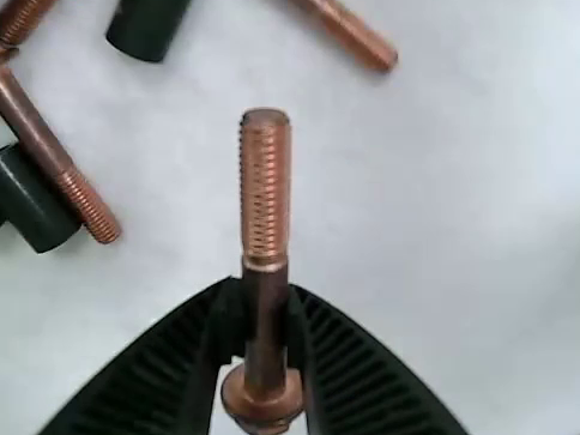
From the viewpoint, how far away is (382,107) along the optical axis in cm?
17.8

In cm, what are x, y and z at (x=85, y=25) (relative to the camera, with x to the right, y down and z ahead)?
(-6.3, -5.9, 16.7)

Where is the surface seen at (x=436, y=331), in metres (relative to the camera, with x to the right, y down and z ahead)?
(0.059, 0.046, 0.217)

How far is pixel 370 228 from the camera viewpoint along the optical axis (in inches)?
7.75

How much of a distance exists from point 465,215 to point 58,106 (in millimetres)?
144

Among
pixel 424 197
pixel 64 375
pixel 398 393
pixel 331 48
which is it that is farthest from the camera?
pixel 64 375

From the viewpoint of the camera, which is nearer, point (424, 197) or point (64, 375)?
point (424, 197)

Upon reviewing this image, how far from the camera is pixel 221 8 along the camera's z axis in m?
0.165

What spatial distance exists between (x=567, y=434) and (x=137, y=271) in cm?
19.9

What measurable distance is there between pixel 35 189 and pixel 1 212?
16 millimetres

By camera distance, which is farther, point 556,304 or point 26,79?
point 556,304

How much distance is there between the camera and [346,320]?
117 millimetres

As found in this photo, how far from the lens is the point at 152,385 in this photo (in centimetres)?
9.5

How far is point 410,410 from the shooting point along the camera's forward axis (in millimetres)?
90

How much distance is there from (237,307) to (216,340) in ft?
0.034

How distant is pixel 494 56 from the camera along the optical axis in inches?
6.74

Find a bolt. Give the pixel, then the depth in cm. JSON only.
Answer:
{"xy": [265, 186], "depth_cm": 11.1}

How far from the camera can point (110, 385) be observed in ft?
0.311

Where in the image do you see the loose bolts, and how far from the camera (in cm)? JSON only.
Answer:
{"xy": [29, 138], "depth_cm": 17.0}
